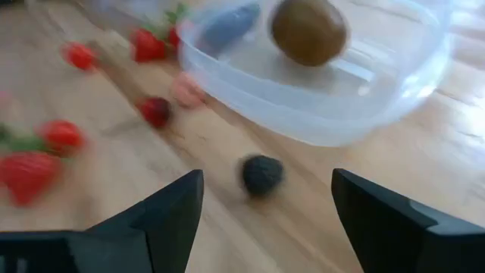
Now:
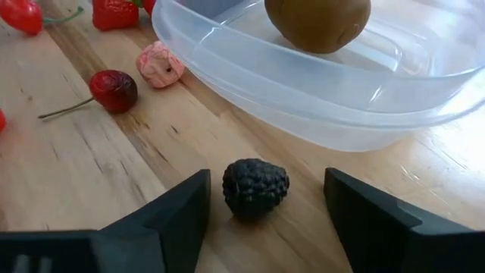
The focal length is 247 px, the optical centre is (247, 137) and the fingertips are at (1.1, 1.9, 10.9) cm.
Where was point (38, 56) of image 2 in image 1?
[93, 86]
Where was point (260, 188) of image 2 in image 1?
[265, 174]
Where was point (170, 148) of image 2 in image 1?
[199, 152]
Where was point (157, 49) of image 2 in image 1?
[183, 78]
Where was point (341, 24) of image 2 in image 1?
[327, 42]
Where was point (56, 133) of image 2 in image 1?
[115, 143]
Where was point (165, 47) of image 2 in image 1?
[188, 76]
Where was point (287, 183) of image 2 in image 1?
[284, 172]
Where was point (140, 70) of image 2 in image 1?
[172, 94]
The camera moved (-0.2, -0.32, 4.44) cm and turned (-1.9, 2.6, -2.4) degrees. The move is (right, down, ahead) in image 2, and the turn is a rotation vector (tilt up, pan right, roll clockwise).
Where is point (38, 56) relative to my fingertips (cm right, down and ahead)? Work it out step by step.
Same point in image 1: (93, 86)
Lens distortion: small
With the camera's turn undone = (93, 86) rotated by (1.9, -2.6, 2.4) degrees = (78, 69)
Disparity in x = 78 − 38 = 40 px
Pixels from centre = 78 − 247 = -169 px
Depth = (focal length × move right − pixels from centre × move ahead) ÷ disparity = (247 × (-0.2) − (-169) × 4.44) ÷ 40 = (-49.4 − (-750.36)) ÷ 40 = 700.96 ÷ 40 = 17.5 cm
Right of the camera ≈ -15.1 cm
Down from the camera ≈ -5.8 cm
From the fingertips = (right, down, depth) − fingertips = (-15.1, -5.8, 17.5) − (1.1, 1.9, 10.9) = (-16.2, -7.7, 6.6) cm
Would closing now pinch that exact spot? no
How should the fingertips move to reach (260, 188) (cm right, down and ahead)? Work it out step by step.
Same point in image 1: (265, 174)
Lens distortion: small
With the camera's turn undone = (265, 174) rotated by (1.9, -2.6, 2.4) degrees = (252, 166)
Disparity in y = 166 − 188 = -22 px
Pixels from centre = 166 − 137 = 29 px
Depth = (focal length × move down − pixels from centre × move ahead) ÷ disparity = (247 × (-0.32) − 29 × 4.44) ÷ (-22) = (-79.04 − 128.76) ÷ (-22) = -207.8 ÷ (-22) = 9.4 cm
Right of the camera = (x − centre x) × depth ÷ focal length = (260 − 247) × 9.4 ÷ 247 = 0.5 cm
Down from the camera = (y − centre y) × depth ÷ focal length = (188 − 137) × 9.4 ÷ 247 = 1.9 cm
From the fingertips = (right, down, depth) − fingertips = (0.5, 1.9, 9.4) − (1.1, 1.9, 10.9) = (-0.6, 0.0, -1.5) cm
Would closing now pinch that exact spot? yes
